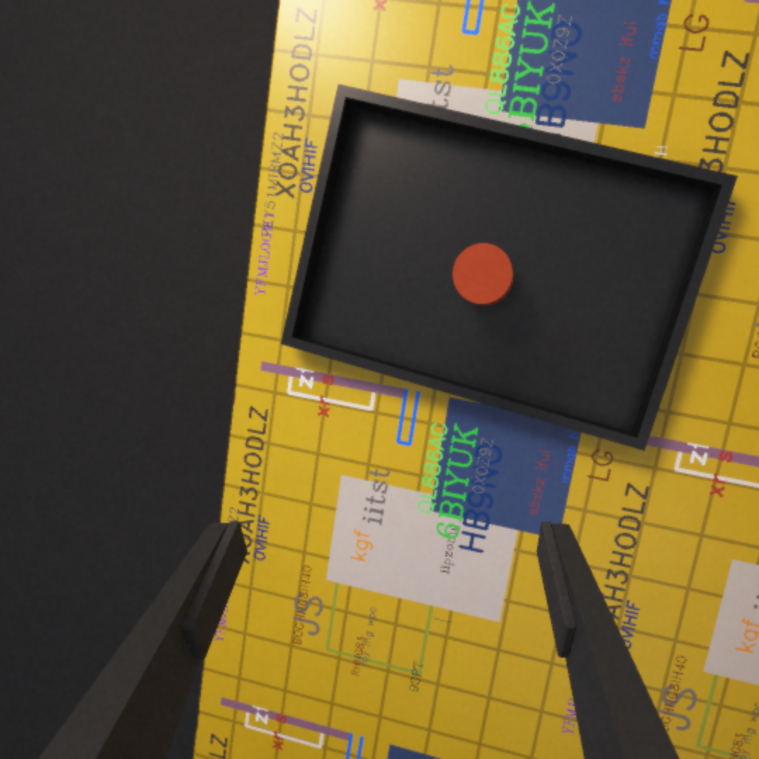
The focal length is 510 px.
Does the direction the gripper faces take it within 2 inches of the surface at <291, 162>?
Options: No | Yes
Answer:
No
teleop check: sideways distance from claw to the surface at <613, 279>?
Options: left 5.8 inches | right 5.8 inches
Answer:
right 5.8 inches
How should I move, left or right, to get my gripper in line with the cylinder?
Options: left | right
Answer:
right
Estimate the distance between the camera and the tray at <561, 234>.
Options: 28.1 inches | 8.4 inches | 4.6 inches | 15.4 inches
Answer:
15.4 inches
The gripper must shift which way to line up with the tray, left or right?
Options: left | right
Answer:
right
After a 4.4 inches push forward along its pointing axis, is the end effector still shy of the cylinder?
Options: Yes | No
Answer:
Yes
